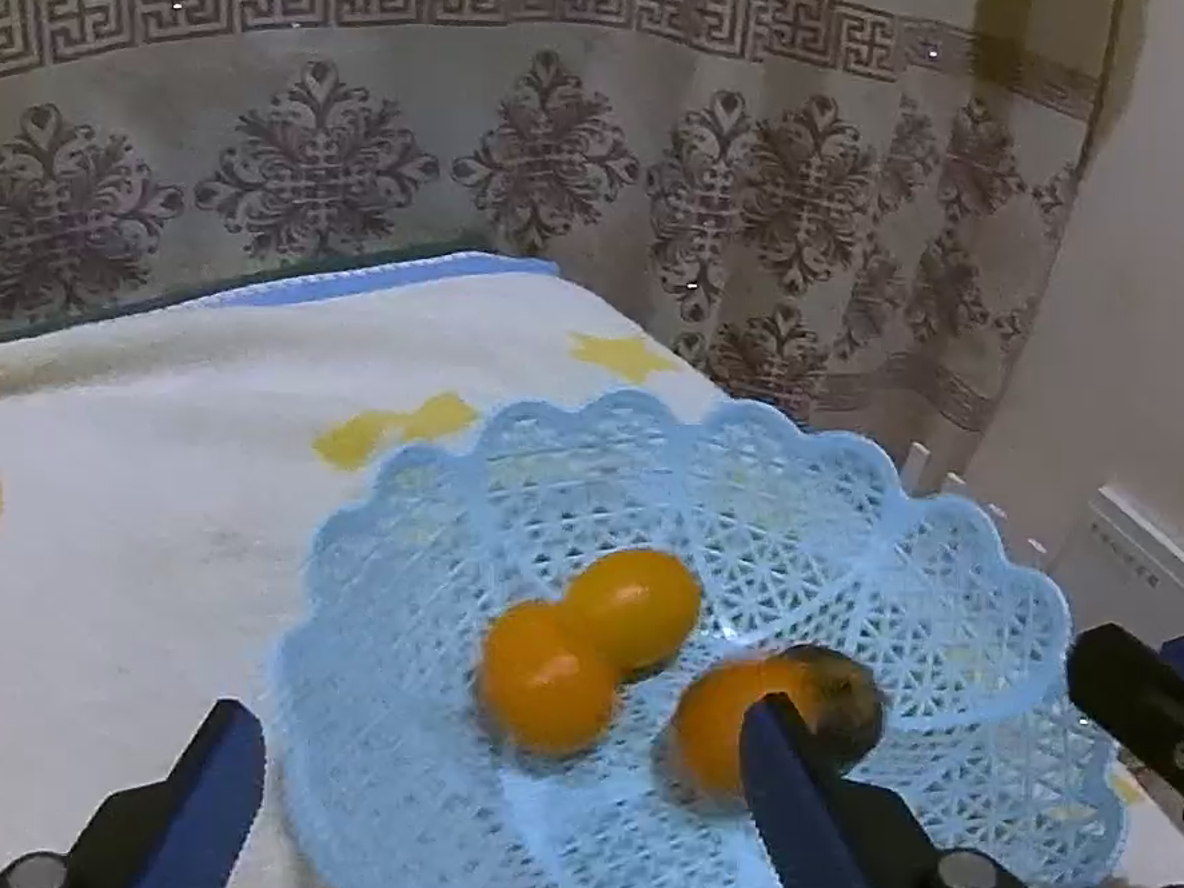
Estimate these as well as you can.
Prompt: Width across the orange fruit at (543, 683), please. I need it in centimeters.
Response: About 3.9 centimetres, judging by the image.

Prompt: Give the depth of the orange fruit at (543, 683) relative to the camera. I need it in centimeters.
Response: Maybe 20.0 centimetres.

